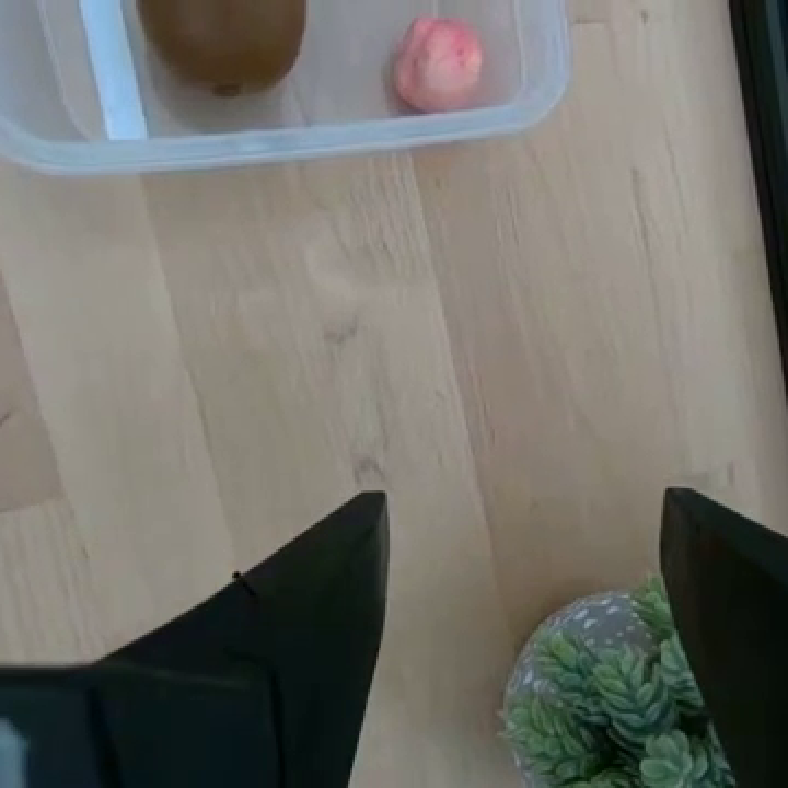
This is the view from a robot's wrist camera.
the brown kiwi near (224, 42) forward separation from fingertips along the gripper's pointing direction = 12.5 centimeters
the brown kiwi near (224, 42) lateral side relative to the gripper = Left
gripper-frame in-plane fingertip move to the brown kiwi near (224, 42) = Left by 7.6 centimeters, up by 8.0 centimeters
